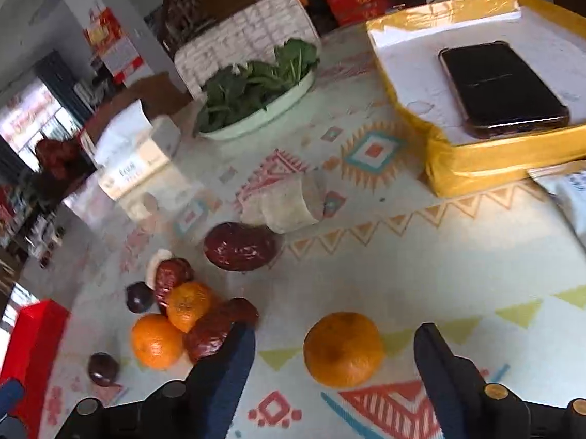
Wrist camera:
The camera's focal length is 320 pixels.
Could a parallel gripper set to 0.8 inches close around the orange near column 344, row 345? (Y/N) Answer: N
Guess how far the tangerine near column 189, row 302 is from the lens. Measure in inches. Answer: 6.9
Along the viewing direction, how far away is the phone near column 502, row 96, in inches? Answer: 7.6
